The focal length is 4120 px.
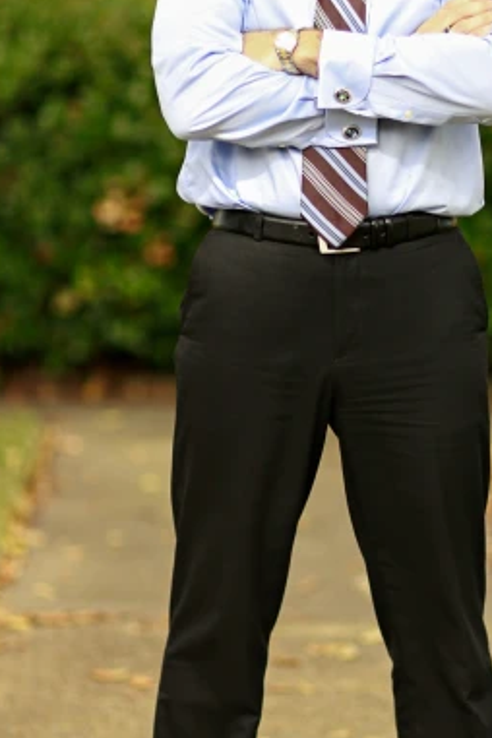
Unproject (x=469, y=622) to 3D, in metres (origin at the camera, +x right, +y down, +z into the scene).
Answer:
(0.41, 0.47, 7.64)

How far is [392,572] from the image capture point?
7.64 metres

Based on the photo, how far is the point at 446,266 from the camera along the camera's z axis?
24.6 feet

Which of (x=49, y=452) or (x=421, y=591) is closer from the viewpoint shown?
(x=421, y=591)

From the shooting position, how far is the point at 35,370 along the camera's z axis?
19.3 meters

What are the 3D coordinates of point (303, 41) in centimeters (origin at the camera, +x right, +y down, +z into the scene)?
(10, -59, 740)

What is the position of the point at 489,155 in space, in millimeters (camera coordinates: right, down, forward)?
(1069, -937, 18116)

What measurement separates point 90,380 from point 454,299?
1160cm

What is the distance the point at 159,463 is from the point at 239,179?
9.12 m

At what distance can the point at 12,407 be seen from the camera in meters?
18.4

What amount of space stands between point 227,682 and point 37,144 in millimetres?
10682

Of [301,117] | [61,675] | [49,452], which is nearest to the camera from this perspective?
[301,117]

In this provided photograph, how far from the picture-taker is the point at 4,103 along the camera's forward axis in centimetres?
1806

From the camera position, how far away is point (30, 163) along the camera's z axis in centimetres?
1810

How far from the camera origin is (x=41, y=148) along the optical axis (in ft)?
59.9

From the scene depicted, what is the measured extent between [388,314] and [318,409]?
24 centimetres

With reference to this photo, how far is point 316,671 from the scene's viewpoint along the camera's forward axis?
11591 mm

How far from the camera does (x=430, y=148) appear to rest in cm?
755

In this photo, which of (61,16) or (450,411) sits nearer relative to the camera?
(450,411)

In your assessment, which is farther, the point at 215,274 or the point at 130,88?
the point at 130,88

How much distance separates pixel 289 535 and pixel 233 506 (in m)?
0.16

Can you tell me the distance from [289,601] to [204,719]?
5.36 metres

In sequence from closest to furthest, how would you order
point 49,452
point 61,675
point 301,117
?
point 301,117 → point 61,675 → point 49,452
